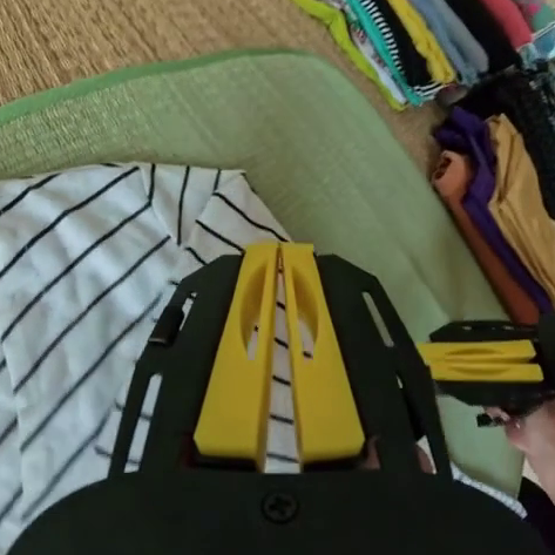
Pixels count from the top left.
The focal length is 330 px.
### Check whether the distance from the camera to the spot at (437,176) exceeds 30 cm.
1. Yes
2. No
1.

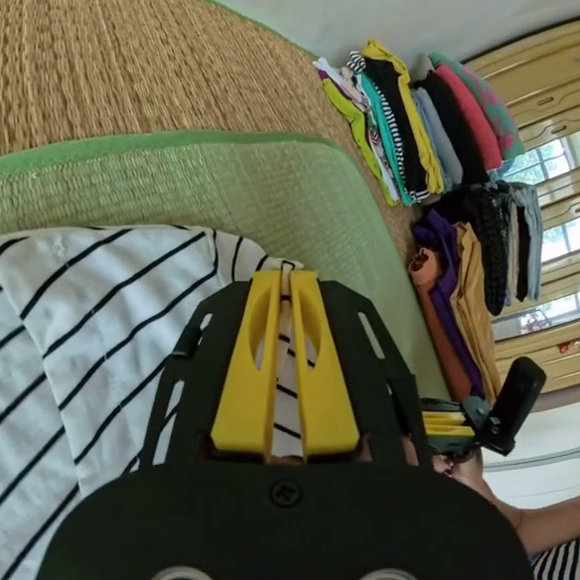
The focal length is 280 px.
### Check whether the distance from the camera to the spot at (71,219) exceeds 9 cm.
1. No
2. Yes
2.

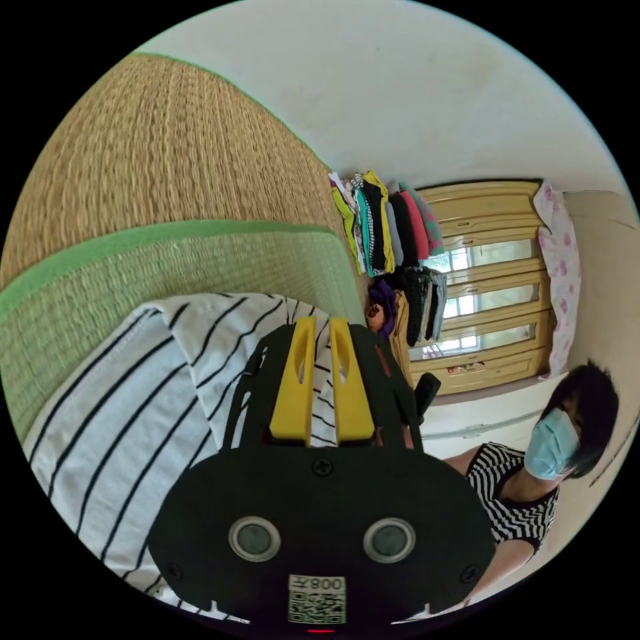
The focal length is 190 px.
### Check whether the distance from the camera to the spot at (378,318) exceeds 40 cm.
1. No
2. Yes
2.

